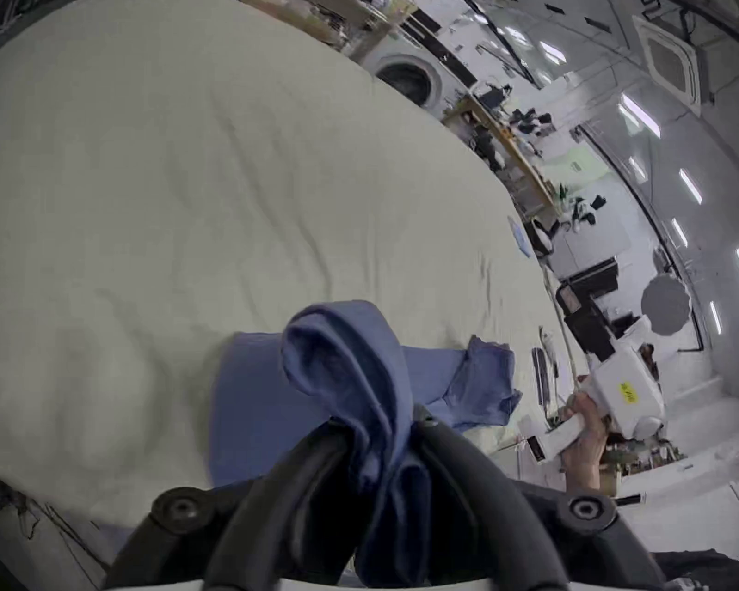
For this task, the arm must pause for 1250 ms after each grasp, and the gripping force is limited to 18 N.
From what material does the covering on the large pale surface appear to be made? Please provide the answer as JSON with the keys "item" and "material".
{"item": "covering on the large pale surface", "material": "fabric"}
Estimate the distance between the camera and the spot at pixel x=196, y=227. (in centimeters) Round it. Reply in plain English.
Seen from the camera, the spot at pixel x=196, y=227 lies at a depth of 22 cm.
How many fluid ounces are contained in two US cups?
Two US cups contain 16 US fluid ounces.
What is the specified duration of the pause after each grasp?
1250 ms
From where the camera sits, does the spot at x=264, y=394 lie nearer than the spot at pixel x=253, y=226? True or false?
True.
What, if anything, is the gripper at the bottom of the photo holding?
The gripper is holding a folded-over portion of blue fabric.
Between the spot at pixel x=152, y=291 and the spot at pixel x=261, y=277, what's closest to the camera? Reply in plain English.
Of the spot at pixel x=152, y=291 and the spot at pixel x=261, y=277, the lower depth value goes to the spot at pixel x=152, y=291.
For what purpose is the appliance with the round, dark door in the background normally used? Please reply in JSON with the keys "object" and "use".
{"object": "front-loading laundry machine", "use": "doing laundry"}
